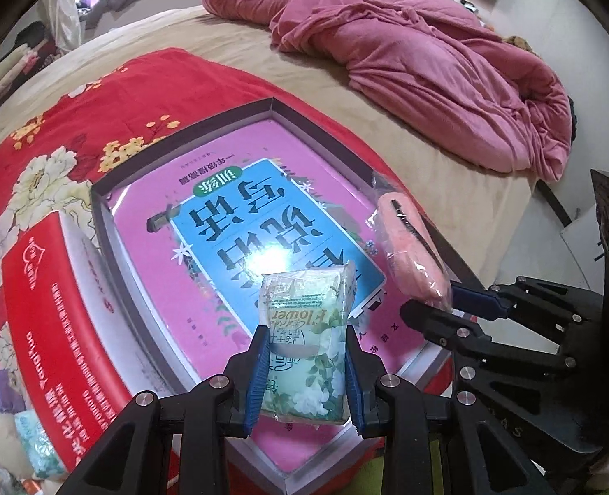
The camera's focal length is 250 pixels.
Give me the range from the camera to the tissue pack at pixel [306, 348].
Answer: approximately 10.5cm
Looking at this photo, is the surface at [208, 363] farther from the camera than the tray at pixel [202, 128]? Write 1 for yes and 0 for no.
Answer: 0
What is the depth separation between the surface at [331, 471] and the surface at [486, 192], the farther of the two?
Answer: approximately 20.5cm
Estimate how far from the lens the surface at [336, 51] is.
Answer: approximately 36.9cm
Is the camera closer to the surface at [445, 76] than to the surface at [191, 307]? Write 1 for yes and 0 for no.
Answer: 0
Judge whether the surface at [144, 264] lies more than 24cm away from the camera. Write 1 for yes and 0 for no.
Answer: 0
